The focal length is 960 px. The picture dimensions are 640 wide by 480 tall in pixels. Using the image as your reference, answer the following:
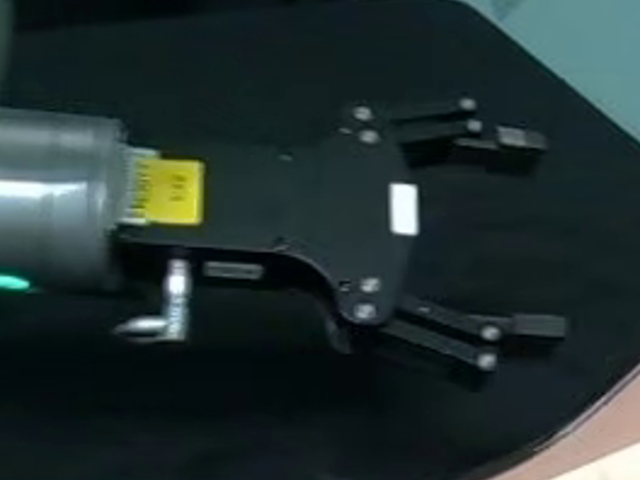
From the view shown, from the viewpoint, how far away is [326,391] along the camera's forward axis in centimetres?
44.6

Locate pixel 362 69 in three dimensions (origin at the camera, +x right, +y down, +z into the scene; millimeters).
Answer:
(33, -124, 724)

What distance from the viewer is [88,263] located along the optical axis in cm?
31.2

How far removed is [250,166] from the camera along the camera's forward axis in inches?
12.89

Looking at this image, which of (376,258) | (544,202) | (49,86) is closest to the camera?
(376,258)

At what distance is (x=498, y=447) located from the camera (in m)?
0.421

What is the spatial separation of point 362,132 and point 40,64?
43.0 centimetres

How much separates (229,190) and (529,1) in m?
0.506

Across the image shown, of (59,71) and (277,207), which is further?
(59,71)

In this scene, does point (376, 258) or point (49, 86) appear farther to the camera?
point (49, 86)

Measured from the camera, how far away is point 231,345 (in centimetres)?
47.2

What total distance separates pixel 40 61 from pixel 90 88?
0.175ft

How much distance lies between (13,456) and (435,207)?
28.4 cm

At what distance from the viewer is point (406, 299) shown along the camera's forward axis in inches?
12.22

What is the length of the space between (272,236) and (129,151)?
2.16 inches

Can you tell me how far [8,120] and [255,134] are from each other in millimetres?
339

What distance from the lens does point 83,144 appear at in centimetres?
31.2

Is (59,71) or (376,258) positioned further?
(59,71)

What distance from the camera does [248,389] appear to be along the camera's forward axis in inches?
17.60

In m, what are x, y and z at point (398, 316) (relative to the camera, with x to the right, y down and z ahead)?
(0.026, 0.025, 0.308)

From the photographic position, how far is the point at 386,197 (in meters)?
0.325

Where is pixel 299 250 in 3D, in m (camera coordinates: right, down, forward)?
(-0.006, 0.004, 0.312)

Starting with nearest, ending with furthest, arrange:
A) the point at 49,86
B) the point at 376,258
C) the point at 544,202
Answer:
the point at 376,258 < the point at 544,202 < the point at 49,86
